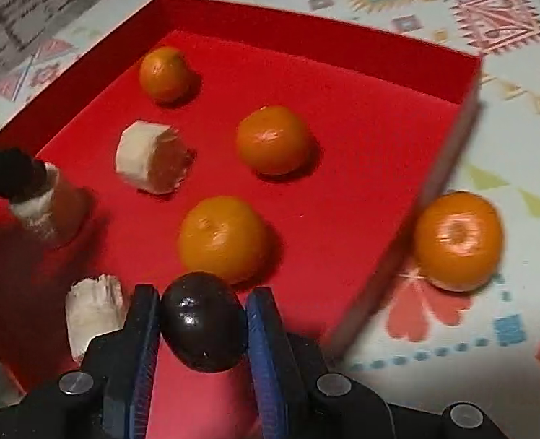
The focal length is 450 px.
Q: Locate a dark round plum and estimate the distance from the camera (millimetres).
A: (203, 320), 109 millimetres
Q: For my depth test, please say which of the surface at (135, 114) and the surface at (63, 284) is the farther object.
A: the surface at (135, 114)
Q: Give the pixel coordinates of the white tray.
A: white tray not found
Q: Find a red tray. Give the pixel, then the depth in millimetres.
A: (349, 60), 239 millimetres
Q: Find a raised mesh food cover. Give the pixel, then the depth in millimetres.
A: raised mesh food cover not visible
